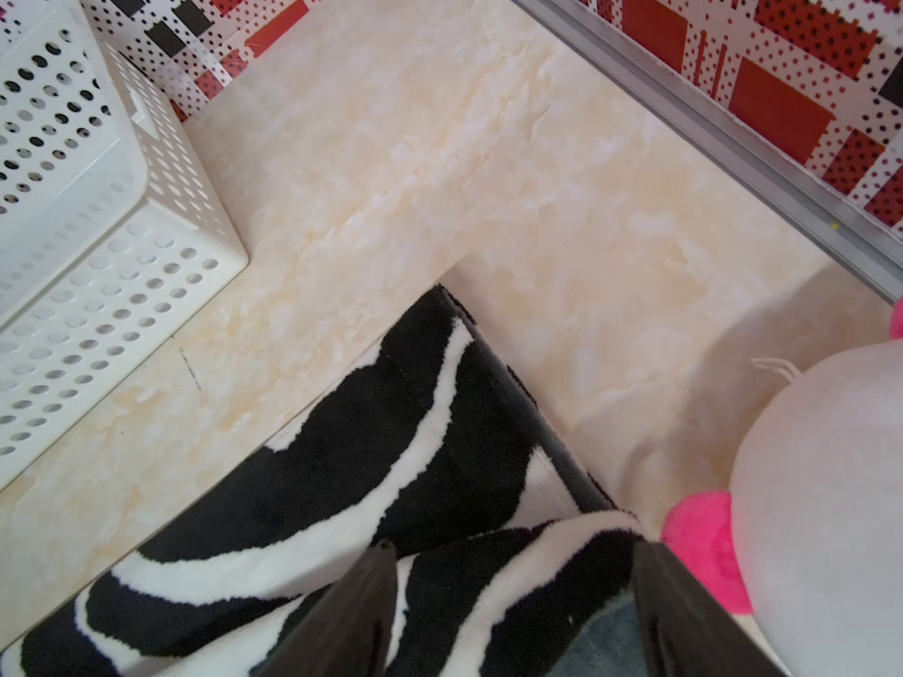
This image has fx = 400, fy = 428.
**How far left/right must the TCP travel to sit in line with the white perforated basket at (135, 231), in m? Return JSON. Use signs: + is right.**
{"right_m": -0.224}

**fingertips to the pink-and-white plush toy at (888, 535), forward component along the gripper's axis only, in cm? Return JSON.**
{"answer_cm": 1.6}

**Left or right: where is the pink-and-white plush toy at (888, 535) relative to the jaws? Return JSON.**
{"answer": "right"}

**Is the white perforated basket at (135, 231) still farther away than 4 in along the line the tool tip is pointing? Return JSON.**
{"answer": true}

